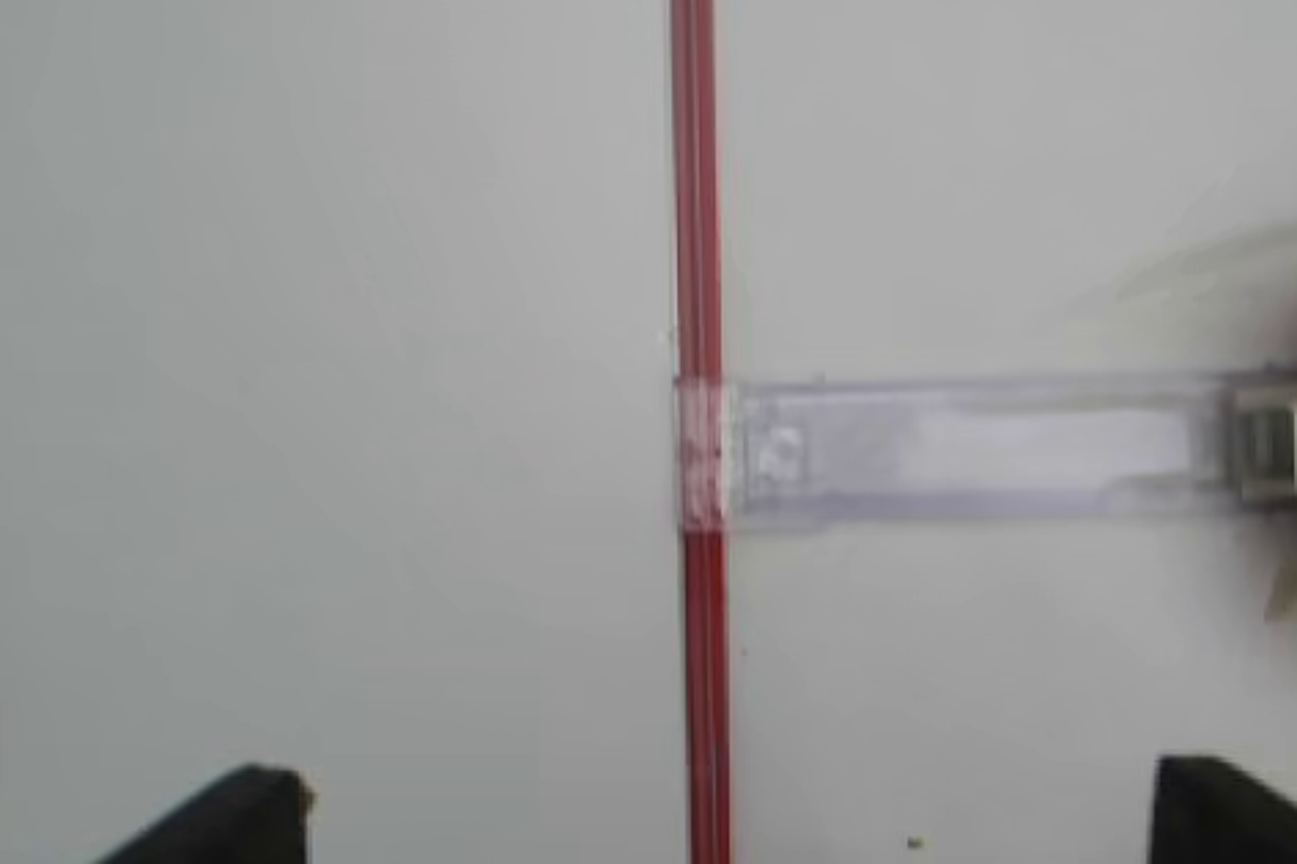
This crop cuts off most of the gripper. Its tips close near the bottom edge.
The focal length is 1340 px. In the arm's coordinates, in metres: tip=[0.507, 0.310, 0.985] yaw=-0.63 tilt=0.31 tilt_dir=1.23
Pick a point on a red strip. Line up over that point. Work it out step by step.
Red strip: pixel (695, 15)
Where the gripper would land: (795, 591)
Gap right in the image ≈ -0.024 m
Gap up in the image ≈ 0.140 m
Image right, in the arm's axes = (cos(yaw), sin(yaw)) = (cos(-0.63), sin(-0.63)) = (0.808, -0.589)
Image up, in the arm's axes = (-sin(yaw), cos(yaw)) = (0.589, 0.808)
Move = gap right × image right + gap up × image up = -0.024 × (0.808, -0.589) + 0.140 × (0.589, 0.808) = (0.063, 0.127) m
Target = tip + move = (0.507, 0.310) + (0.063, 0.127) = (0.570, 0.437) m
Length of the move = √(0.063² + 0.127²) = 0.142 m
Lined up already (within 0.02 m)? 0.142 ≥ 0.02, so no
